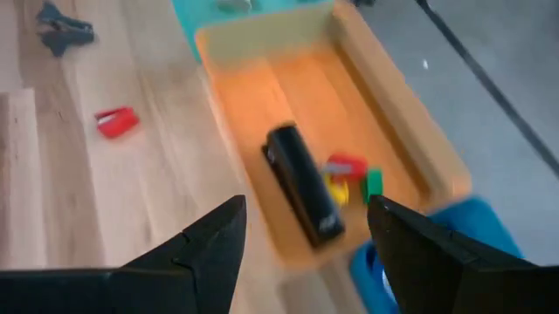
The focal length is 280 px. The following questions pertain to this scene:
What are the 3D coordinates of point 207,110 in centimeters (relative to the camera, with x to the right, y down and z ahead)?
(-8.8, -5.4, 32.8)

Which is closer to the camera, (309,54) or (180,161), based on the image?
(180,161)

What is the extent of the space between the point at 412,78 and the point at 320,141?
1.377 metres

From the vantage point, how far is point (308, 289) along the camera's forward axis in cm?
26.1

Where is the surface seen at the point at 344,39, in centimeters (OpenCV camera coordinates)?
(7.8, -15.1, 36.4)

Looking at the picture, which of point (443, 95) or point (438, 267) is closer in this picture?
point (438, 267)

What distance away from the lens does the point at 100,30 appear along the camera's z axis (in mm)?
359

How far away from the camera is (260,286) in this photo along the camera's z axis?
0.258 meters

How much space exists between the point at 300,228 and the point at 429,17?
188.9 cm

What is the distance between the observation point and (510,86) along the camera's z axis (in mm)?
1523

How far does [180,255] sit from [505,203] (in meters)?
1.561

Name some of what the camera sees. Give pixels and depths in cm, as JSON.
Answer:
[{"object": "black stapler", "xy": [301, 187], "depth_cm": 25.2}]

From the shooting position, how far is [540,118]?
57.24 inches

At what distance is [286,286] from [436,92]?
1.497 meters

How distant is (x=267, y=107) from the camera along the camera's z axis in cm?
33.7

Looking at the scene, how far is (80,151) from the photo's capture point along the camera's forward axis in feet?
0.958

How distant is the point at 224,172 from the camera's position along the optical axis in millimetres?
299

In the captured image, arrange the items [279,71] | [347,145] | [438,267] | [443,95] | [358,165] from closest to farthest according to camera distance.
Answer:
1. [438,267]
2. [358,165]
3. [347,145]
4. [279,71]
5. [443,95]
